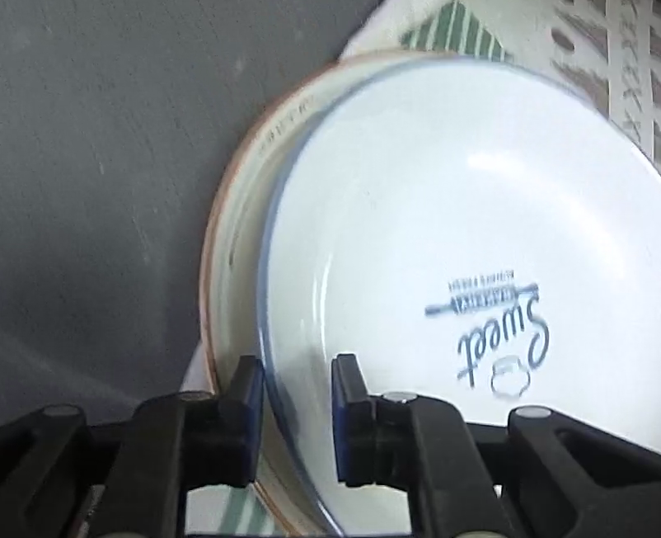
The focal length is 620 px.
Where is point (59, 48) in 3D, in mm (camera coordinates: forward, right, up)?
(200, -99, 80)

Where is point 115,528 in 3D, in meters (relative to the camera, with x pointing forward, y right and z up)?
(0.065, -0.025, -0.031)

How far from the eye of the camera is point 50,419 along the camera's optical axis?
3.58 inches

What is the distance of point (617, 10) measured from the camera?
0.358m

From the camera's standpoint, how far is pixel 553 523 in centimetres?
7.5

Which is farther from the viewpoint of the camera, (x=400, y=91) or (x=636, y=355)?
(x=636, y=355)

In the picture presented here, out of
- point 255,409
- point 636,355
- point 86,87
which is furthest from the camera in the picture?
point 636,355

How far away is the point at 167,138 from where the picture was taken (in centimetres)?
21.0

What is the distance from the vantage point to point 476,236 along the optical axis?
0.216 meters

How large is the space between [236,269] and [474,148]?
10.3cm

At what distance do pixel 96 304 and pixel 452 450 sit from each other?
0.136 meters

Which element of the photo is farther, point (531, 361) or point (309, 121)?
point (531, 361)

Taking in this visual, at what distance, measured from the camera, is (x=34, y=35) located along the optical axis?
19.6 cm

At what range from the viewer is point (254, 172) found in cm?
17.7

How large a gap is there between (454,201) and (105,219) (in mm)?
120

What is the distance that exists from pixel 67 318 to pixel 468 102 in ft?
0.511

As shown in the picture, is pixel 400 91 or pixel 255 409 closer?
pixel 255 409

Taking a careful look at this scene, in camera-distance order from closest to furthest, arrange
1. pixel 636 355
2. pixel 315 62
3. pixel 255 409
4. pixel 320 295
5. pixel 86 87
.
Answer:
pixel 255 409, pixel 320 295, pixel 86 87, pixel 636 355, pixel 315 62

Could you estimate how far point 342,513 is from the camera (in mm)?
153

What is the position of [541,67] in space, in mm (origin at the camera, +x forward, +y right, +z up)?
(299, 112, 104)

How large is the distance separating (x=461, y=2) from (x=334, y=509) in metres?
0.246

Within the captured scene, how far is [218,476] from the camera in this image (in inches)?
4.19

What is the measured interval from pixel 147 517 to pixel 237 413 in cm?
4.2
